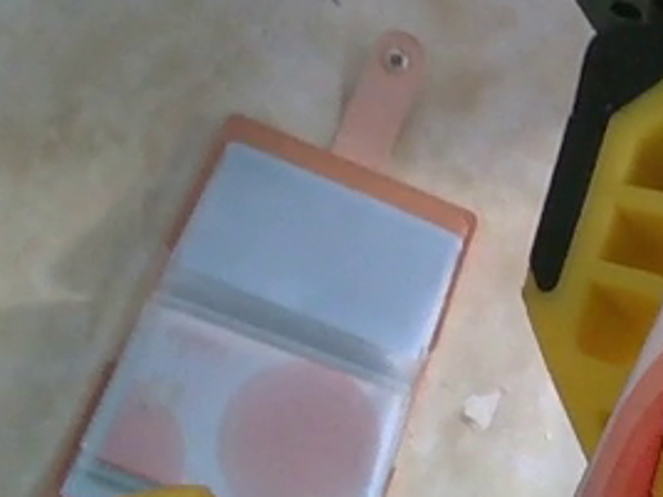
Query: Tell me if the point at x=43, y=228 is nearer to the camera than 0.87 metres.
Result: Yes
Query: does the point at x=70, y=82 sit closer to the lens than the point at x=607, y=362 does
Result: No
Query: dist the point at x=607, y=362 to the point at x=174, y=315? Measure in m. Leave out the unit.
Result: 0.235
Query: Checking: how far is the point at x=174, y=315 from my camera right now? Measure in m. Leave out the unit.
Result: 0.346
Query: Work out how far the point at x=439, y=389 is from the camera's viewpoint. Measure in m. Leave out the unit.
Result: 0.362
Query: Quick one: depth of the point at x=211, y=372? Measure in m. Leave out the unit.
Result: 0.341
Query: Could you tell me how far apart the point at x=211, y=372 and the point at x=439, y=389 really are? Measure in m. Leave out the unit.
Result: 0.083
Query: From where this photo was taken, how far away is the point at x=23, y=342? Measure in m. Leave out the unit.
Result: 0.345
